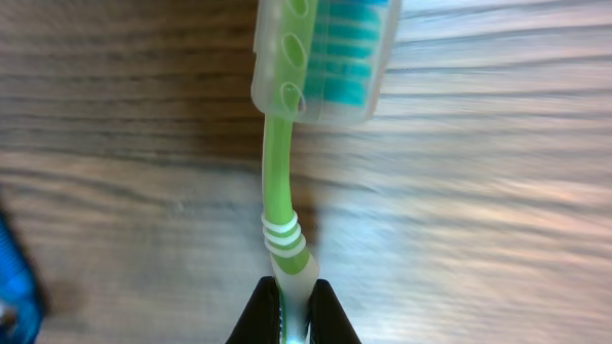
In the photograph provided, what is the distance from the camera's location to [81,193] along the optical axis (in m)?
0.094

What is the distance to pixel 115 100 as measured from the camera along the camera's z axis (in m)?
0.081

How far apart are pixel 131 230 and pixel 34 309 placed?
0.050 meters

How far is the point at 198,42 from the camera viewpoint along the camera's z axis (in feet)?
0.246

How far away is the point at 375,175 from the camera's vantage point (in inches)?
3.57

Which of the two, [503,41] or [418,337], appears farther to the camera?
[418,337]

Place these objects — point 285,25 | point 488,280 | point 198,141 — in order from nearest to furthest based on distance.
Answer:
point 285,25 < point 198,141 < point 488,280

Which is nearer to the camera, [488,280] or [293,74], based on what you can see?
[293,74]

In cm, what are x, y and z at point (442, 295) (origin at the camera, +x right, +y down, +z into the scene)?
(4.6, 4.2, 11.2)

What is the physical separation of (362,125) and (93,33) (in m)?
0.066

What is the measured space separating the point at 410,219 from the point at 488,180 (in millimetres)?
23

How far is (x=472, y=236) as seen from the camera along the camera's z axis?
101mm

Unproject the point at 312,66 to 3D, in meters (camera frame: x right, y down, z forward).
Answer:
(0.001, -0.022, 0.069)

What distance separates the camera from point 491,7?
0.072 m

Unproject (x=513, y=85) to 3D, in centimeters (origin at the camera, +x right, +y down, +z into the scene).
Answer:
(4.9, -2.0, 7.9)

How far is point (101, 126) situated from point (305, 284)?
0.068 meters

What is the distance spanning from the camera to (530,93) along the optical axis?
0.080m

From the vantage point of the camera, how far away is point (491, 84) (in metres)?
0.079

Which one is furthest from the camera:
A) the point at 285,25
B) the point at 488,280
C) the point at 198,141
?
the point at 488,280

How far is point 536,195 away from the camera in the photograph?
3.69 inches

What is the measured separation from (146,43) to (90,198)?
4.9cm

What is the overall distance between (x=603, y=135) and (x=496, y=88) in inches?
1.27
